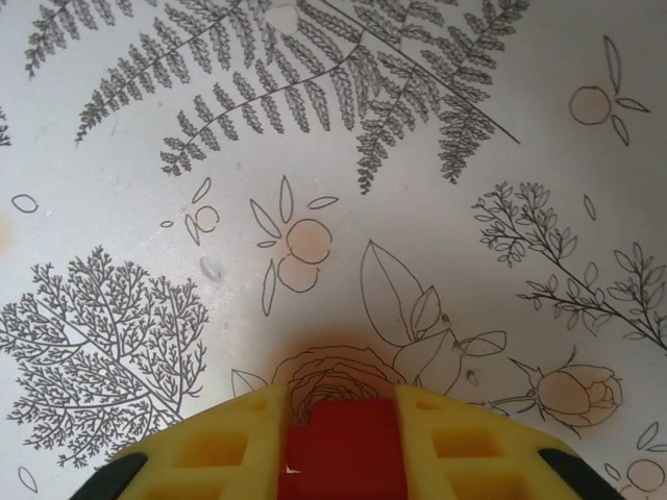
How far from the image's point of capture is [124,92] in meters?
0.09

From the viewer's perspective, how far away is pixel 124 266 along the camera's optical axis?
0.10 meters

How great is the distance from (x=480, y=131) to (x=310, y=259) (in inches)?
1.85

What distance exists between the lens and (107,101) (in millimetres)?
92

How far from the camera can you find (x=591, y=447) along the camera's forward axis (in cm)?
9.6

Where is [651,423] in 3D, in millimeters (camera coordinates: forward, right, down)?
(94, 74, 41)

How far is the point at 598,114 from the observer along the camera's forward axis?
0.279ft

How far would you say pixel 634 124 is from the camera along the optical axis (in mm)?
85

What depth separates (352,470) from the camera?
3.00 inches

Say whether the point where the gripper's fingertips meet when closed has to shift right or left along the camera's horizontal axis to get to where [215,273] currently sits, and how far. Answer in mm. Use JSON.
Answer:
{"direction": "left", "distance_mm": 30}

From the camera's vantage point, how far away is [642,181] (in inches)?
3.40

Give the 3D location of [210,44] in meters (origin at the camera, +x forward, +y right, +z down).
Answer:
(0.089, -0.028, -0.045)

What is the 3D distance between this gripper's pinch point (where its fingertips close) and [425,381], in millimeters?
21

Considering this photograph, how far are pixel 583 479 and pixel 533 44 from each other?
8.0 cm

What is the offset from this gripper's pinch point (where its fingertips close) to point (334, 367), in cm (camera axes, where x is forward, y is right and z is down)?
(0.5, -0.2, -0.7)

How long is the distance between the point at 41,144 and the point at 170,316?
5.1cm

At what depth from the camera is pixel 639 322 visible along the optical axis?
0.298 ft

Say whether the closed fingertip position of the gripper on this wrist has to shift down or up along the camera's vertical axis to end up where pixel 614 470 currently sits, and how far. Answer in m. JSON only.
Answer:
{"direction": "down", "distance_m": 0.017}

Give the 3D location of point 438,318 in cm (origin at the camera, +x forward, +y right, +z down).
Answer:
(9.4, 2.4, 1.6)

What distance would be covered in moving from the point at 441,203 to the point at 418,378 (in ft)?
0.14

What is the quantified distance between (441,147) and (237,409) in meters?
0.07
